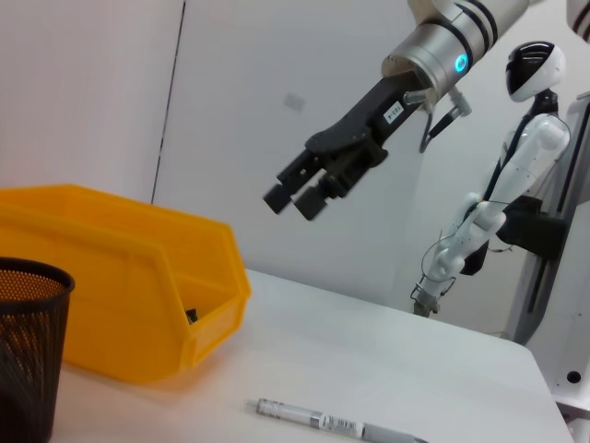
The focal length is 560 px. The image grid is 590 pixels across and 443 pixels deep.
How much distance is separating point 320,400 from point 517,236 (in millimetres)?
1618

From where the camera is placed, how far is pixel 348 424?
440 mm

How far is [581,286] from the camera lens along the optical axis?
1831 millimetres

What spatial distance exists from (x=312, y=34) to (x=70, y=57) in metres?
0.347

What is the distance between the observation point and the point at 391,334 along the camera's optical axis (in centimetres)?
69.0

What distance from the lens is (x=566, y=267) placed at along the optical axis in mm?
1844

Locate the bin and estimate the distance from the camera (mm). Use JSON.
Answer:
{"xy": [121, 305], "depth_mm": 426}

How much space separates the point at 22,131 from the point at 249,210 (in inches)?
14.18

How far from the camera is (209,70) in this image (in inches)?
34.30

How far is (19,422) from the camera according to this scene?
32.8 cm

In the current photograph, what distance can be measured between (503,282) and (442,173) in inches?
22.03

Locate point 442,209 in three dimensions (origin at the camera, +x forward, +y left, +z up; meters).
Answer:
(2.414, -0.659, 0.060)

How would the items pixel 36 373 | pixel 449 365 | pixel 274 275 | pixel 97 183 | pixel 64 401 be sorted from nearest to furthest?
1. pixel 36 373
2. pixel 64 401
3. pixel 449 365
4. pixel 97 183
5. pixel 274 275

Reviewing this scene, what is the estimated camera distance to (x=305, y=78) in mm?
834

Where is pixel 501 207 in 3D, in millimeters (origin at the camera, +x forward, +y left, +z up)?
(1817, -680, 54)

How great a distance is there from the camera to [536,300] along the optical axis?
192.2cm

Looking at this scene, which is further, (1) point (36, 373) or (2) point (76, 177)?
(2) point (76, 177)

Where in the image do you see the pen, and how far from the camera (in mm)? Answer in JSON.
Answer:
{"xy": [336, 425], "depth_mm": 438}

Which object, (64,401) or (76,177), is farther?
(76,177)
